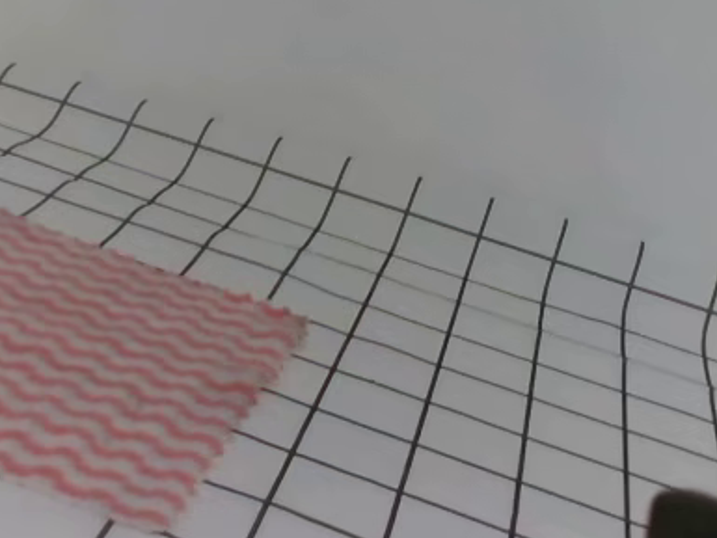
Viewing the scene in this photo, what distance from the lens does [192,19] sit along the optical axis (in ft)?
2.431

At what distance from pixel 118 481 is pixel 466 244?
0.322 metres

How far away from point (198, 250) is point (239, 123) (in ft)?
0.544

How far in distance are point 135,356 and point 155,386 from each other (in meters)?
0.023

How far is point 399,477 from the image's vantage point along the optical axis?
0.502 meters

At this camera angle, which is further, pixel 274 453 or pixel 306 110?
pixel 306 110

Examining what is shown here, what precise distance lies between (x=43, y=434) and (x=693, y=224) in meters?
0.461

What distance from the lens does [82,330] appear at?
0.529m

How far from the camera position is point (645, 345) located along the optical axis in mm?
665

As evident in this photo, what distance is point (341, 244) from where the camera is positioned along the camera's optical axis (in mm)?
670

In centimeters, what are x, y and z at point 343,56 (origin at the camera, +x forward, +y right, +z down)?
(73.7, -1.0, -13.8)

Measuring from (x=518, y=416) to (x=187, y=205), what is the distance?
23.0 cm

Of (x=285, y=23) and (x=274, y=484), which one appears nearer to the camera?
(x=274, y=484)

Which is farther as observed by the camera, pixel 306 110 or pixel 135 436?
pixel 306 110

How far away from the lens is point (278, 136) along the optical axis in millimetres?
764

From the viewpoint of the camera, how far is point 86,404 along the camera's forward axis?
19.08 inches

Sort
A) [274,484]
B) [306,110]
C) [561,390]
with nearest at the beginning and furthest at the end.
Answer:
[274,484] → [561,390] → [306,110]

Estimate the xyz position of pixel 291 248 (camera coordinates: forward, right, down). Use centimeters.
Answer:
(65.2, -3.9, -1.2)

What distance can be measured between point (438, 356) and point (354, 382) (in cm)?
6.1

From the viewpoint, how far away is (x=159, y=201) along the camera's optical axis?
0.657 metres

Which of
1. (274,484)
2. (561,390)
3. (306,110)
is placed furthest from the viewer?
(306,110)

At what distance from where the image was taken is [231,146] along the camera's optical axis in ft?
2.429

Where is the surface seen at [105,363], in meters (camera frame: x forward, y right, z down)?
(0.511, -0.116, 0.044)
